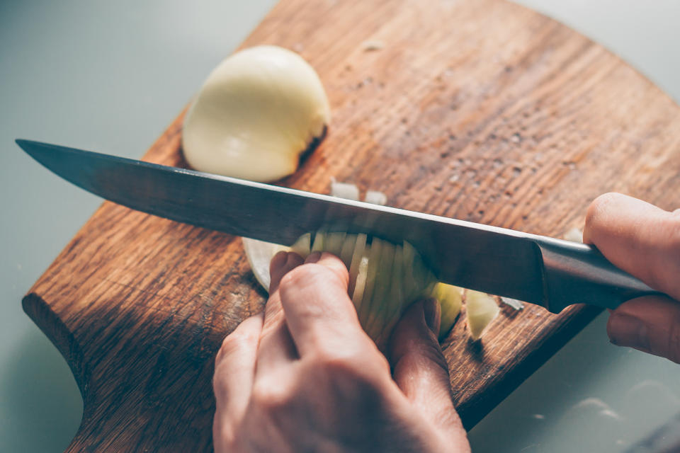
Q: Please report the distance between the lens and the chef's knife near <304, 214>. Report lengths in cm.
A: about 27.6 cm
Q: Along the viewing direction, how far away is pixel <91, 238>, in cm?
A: about 32.2 cm
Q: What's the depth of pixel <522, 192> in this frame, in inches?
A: about 13.0 in
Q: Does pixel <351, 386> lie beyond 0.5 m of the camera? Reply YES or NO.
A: NO
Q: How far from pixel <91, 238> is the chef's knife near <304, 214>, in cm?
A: about 10.8 cm
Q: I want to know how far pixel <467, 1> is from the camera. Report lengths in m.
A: about 0.391 m
